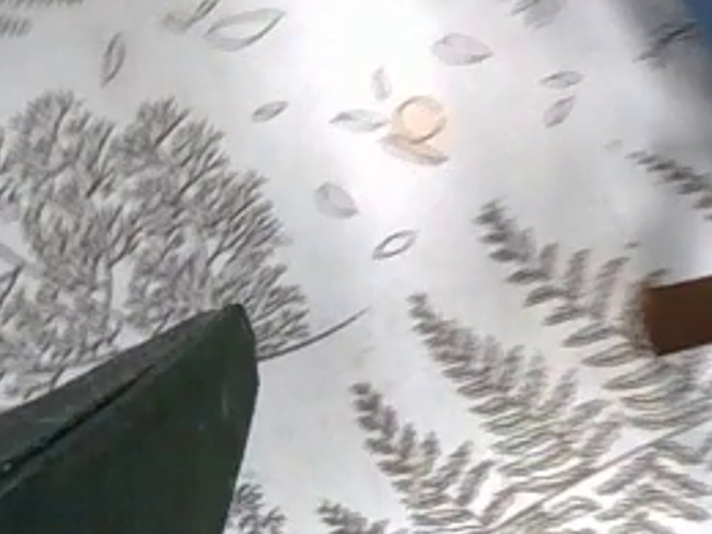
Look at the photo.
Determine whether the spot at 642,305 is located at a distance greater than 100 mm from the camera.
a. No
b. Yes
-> b. Yes
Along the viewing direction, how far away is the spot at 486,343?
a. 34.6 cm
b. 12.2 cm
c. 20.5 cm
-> c. 20.5 cm
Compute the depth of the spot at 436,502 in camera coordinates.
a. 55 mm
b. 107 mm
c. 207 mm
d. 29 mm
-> c. 207 mm
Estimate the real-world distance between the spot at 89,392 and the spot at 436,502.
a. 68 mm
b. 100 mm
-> b. 100 mm
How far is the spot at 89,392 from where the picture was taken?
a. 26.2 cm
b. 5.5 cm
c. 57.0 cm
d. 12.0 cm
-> d. 12.0 cm
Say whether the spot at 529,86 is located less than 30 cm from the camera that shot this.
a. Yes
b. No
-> a. Yes
